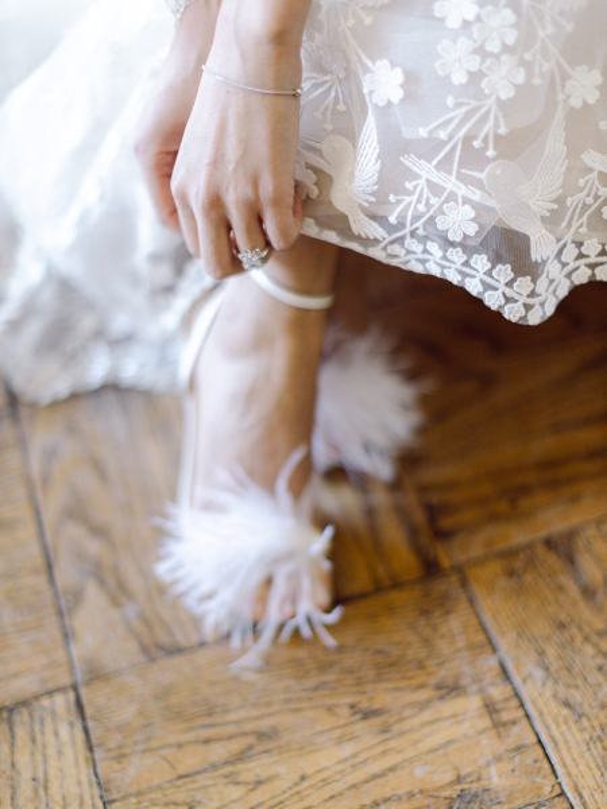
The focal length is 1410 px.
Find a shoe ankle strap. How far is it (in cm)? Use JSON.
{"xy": [290, 294], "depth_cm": 85.5}
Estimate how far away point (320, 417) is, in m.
0.923
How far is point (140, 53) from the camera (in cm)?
79.9
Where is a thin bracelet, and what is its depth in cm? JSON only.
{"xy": [248, 86], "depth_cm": 71.2}
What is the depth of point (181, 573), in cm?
86.5
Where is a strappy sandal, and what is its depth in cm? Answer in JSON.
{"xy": [246, 529], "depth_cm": 84.9}
